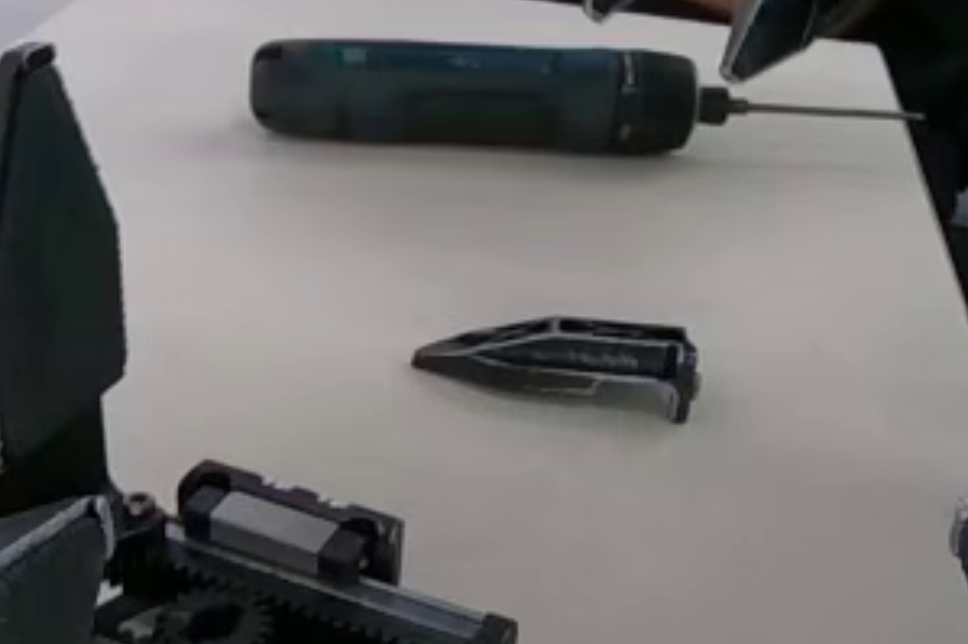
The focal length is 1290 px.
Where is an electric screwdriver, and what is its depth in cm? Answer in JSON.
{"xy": [354, 92], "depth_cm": 47.2}
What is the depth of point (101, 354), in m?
0.17
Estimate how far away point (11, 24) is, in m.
0.58
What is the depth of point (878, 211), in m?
0.47
